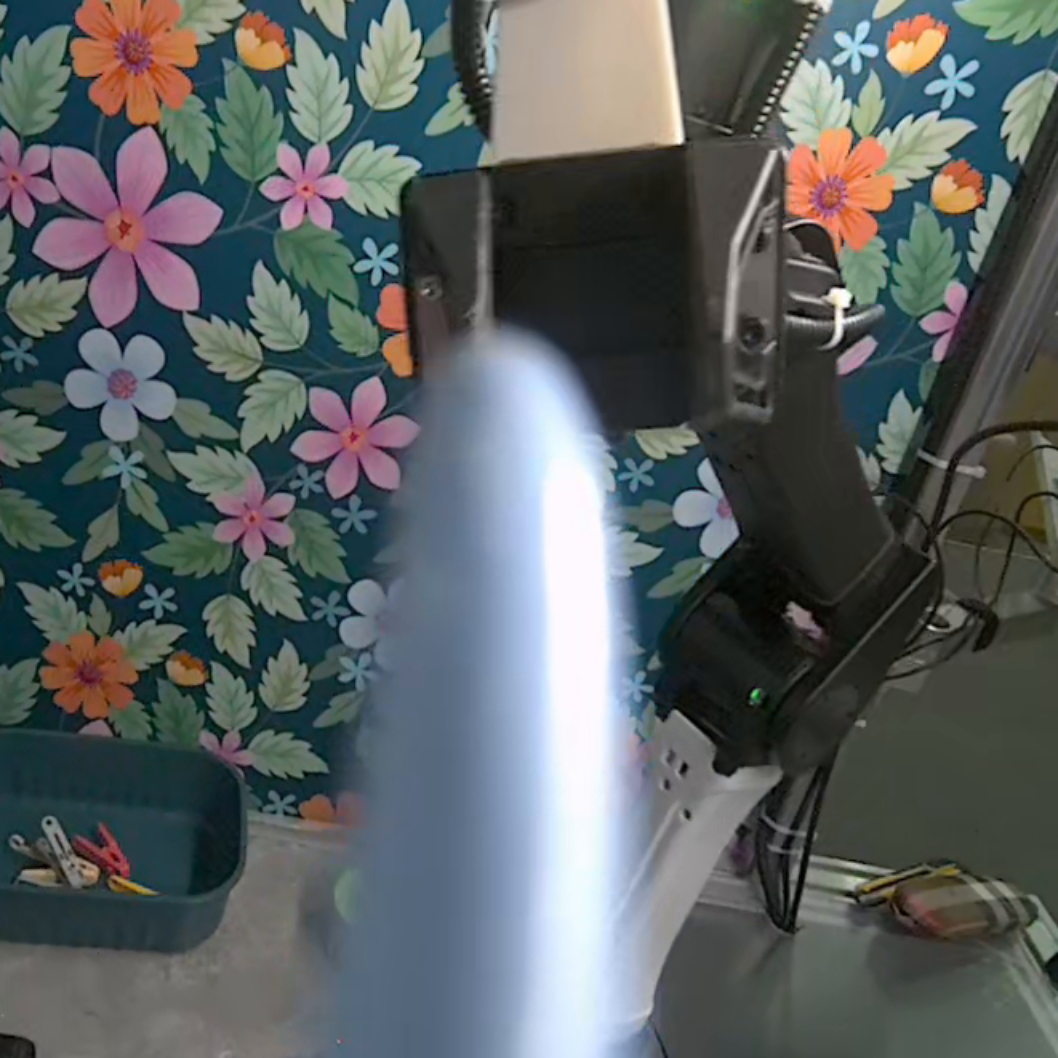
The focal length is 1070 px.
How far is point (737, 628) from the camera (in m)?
0.58
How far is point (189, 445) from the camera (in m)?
0.91
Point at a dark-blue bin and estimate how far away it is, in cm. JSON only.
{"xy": [162, 793], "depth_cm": 93.9}
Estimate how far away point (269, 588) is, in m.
0.97
